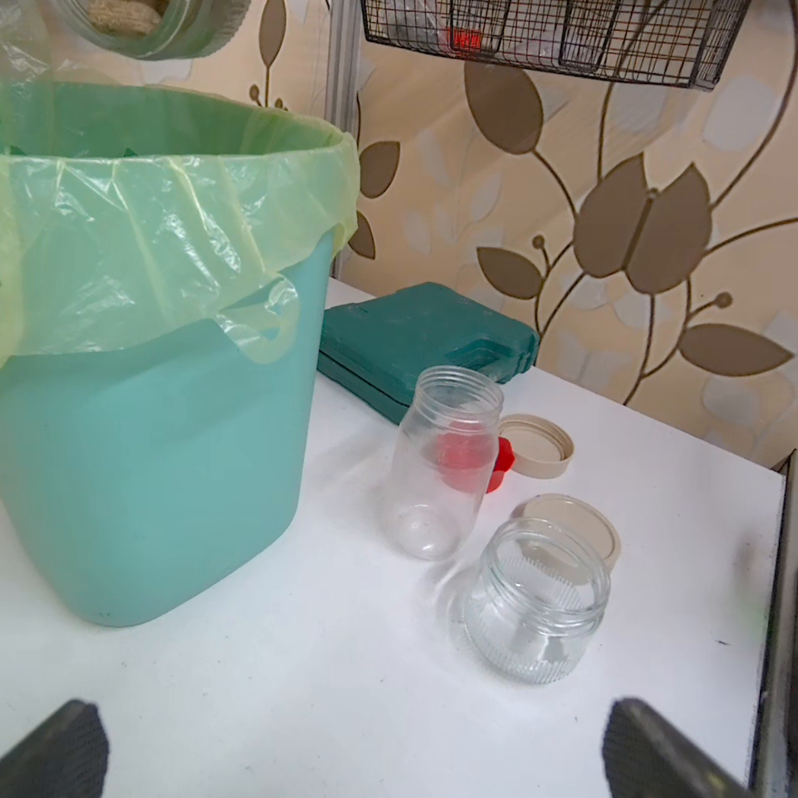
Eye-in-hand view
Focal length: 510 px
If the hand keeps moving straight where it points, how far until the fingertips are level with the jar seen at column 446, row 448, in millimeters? Around 243 mm to go.
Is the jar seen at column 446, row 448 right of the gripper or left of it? Confirmed: right.
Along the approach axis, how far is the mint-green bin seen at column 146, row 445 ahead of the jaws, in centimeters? Approx. 15.8 cm.
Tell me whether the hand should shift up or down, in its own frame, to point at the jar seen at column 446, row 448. In the gripper's frame, the vertical direction toward the jar seen at column 446, row 448 is down.
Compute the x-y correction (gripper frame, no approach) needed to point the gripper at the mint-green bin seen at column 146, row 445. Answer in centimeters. It's 10.2 cm to the left and 2.8 cm down.
